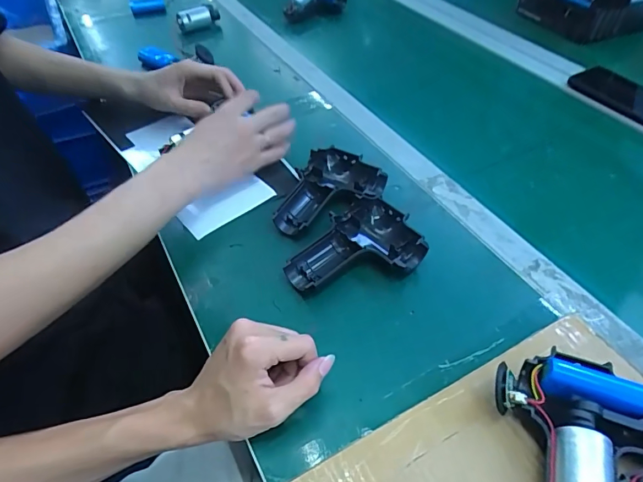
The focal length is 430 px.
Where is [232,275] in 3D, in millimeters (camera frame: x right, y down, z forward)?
(-92, 36, 448)

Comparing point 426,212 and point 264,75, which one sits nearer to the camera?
point 426,212

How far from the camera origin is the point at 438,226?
0.482 m

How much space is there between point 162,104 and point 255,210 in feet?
0.754

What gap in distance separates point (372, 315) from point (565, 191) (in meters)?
0.768

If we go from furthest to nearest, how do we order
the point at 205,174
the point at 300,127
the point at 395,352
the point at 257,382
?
the point at 300,127
the point at 205,174
the point at 395,352
the point at 257,382

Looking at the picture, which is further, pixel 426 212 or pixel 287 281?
pixel 426 212

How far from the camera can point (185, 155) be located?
0.467m

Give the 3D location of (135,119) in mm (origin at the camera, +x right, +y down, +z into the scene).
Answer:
(-267, -175, 624)

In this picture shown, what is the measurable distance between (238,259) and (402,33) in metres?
0.728

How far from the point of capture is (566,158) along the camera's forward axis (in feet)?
3.046

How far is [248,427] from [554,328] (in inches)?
11.10

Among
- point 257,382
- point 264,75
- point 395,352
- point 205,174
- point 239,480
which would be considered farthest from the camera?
point 264,75

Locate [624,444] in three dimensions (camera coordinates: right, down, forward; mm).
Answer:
(209, 140, 300)

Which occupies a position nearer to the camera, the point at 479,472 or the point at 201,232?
the point at 479,472

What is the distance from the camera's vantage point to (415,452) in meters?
0.322

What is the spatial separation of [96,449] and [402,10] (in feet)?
2.945

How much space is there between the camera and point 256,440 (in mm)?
331

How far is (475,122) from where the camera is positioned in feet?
3.518

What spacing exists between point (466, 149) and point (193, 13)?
0.719 m

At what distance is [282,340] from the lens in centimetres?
32.0

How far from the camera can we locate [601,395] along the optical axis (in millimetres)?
313

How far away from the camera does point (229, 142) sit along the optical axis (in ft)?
1.585
